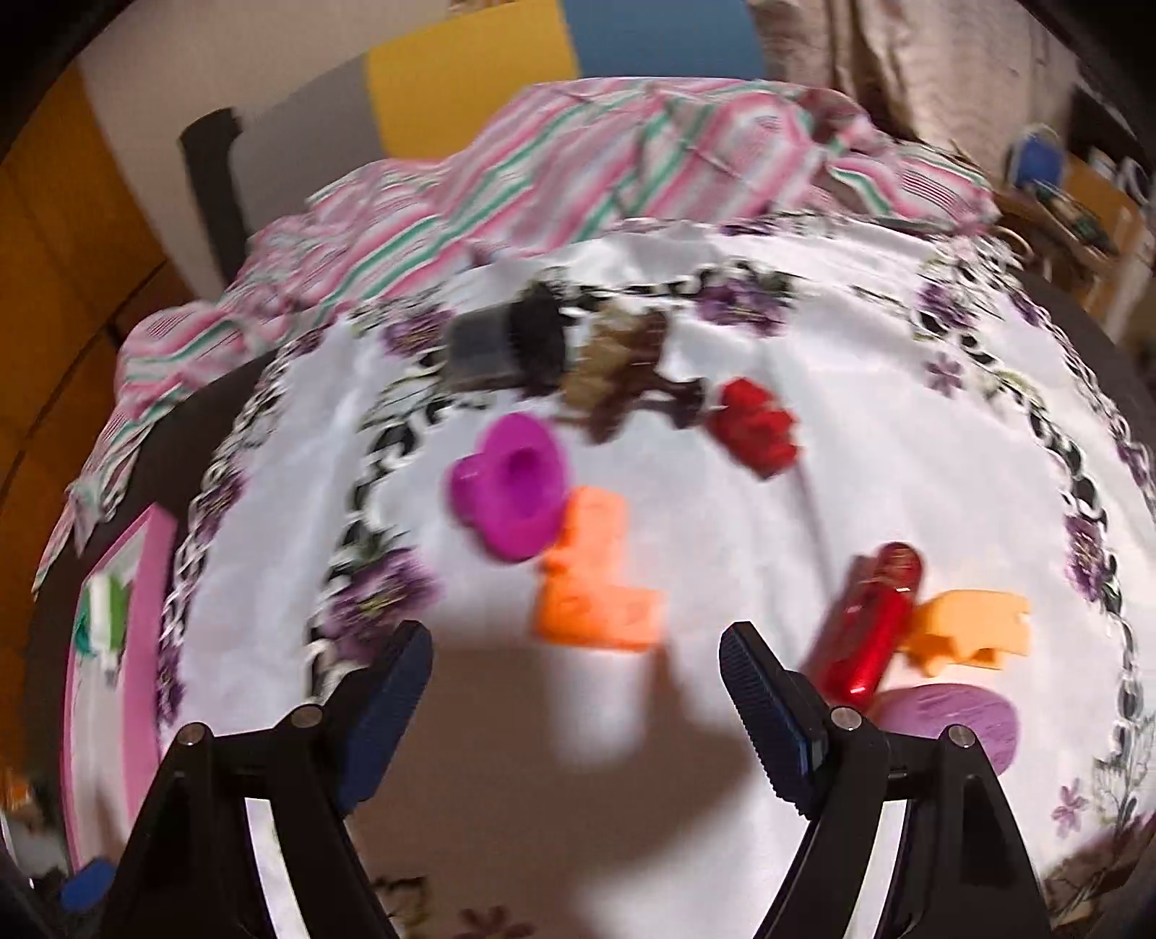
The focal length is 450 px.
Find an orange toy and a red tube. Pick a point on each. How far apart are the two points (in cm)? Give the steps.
Orange toy: at (600, 586), depth: about 15.5 cm
Red tube: at (868, 622), depth: about 13.0 cm
Gap across the image: about 9.7 cm
Depth gap = 15.5 - 13.0 = 2.5 cm
Total distance = sqrt(gap across the image^2 + depth gap^2) = sqrt(9.7^2 + 2.5^2) = 10.0 cm
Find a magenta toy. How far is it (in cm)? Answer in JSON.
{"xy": [510, 485], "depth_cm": 17.5}
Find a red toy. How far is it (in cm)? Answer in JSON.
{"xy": [756, 427], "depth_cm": 18.0}
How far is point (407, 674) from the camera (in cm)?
9.0
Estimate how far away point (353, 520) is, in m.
0.213
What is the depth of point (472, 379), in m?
0.240
